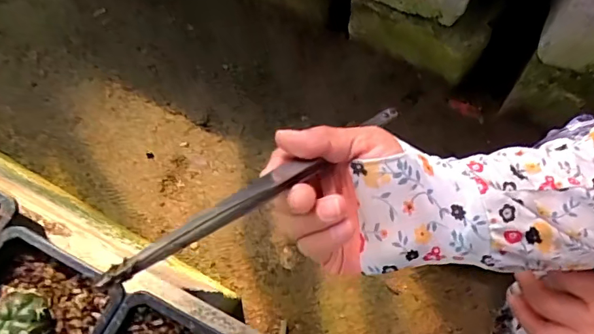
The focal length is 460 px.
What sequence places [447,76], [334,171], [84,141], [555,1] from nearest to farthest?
[334,171] → [555,1] → [447,76] → [84,141]

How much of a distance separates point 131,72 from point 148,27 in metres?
0.10

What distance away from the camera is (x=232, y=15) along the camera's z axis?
37.86 inches

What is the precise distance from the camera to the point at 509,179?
0.943 feet

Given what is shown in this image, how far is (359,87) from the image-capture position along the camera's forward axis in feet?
2.77

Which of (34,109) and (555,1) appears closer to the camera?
(555,1)

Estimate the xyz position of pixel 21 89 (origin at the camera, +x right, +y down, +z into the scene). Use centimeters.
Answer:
(-52.9, -15.0, 93.5)

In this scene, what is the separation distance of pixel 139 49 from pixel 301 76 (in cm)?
35.0

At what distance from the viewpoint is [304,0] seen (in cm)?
85.5

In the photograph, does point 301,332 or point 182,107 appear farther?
point 182,107

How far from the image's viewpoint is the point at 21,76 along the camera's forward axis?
94.9 centimetres

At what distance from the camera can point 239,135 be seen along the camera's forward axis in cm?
87.2

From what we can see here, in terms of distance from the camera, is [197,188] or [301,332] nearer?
[301,332]

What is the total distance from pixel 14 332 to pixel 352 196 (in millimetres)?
231

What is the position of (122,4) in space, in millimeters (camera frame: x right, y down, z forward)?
(-355, -333, 974)

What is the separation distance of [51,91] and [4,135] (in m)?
0.12

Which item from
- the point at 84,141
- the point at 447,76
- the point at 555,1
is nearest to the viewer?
the point at 555,1

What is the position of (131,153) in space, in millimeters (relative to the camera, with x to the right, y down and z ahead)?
(-306, -25, 882)

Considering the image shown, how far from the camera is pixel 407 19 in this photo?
72.7 cm

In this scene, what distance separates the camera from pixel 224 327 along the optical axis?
1.233 feet

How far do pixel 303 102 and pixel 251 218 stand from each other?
23.1 centimetres

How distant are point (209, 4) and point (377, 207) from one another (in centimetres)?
78.6

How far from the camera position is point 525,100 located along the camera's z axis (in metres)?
0.73
